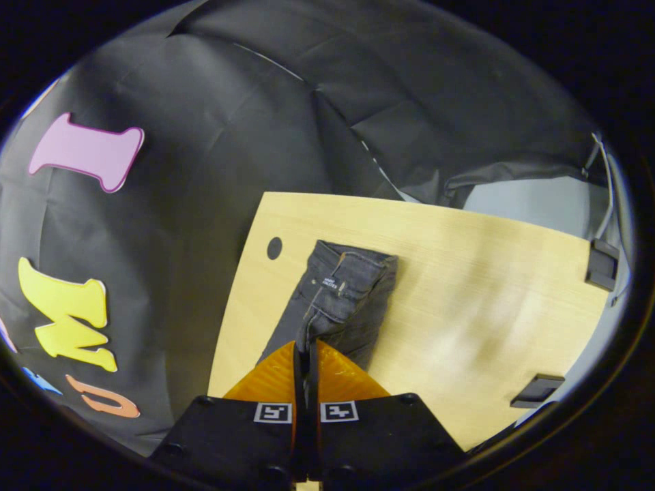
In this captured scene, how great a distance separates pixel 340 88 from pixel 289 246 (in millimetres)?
574

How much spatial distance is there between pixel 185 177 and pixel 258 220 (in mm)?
243

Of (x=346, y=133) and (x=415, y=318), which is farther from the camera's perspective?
(x=346, y=133)

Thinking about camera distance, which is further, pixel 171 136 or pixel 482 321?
pixel 171 136

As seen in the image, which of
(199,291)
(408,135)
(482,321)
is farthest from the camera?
(408,135)

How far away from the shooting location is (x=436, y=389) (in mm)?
196

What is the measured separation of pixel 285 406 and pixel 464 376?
0.247m

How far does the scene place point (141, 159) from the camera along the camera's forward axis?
31.8cm

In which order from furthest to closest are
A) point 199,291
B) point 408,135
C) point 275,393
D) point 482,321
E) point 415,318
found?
point 408,135, point 199,291, point 415,318, point 482,321, point 275,393

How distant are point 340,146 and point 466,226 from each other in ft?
1.878

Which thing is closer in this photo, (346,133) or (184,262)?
(184,262)

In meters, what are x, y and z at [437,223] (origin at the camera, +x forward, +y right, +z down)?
(0.271, 0.149, -0.034)

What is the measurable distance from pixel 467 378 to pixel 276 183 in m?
0.657

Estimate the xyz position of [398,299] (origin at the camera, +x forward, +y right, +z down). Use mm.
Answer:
(278, 98, 82)

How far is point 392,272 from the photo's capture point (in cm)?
28.1

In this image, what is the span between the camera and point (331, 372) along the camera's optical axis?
0.315ft

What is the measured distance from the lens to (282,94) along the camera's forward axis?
48.5 cm

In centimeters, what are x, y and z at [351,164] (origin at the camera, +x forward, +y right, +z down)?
(73.7, 9.0, -33.0)

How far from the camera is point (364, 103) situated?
22.23 inches

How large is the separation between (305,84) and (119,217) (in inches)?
26.03

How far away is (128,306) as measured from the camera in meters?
0.347

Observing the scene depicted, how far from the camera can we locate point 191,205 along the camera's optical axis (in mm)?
447

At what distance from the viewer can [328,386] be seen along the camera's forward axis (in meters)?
0.083
